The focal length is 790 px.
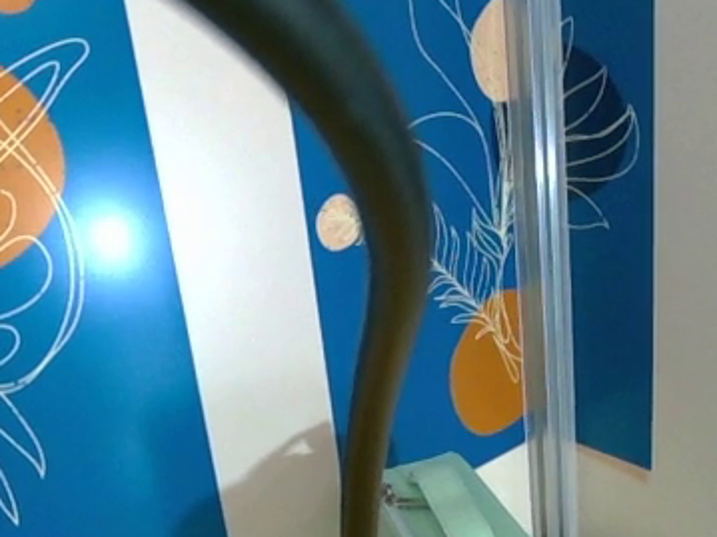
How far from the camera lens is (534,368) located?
87.3 cm

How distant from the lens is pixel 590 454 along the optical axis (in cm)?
87.9

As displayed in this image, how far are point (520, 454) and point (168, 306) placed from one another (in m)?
0.476

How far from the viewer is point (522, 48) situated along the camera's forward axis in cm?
78.6

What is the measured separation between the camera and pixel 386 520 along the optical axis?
0.617 meters

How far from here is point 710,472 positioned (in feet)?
2.484

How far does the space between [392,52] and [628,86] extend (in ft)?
0.725

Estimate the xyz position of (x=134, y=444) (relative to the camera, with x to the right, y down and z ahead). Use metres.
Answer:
(-0.178, 0.140, 0.617)

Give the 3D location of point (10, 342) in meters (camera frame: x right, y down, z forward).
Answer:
(-0.247, 0.053, 0.551)

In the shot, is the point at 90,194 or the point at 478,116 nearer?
the point at 90,194

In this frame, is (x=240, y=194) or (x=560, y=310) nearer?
(x=240, y=194)

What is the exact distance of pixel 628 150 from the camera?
2.460 ft

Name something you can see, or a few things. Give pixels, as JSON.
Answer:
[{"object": "black cable", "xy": [378, 332]}]

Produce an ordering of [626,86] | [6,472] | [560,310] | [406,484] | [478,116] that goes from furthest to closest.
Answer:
[560,310]
[478,116]
[626,86]
[406,484]
[6,472]

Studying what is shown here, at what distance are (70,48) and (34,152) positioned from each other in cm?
7.7

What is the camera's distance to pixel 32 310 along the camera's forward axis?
556 millimetres

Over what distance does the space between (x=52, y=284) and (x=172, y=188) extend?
115 mm

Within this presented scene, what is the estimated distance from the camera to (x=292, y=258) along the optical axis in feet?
2.233
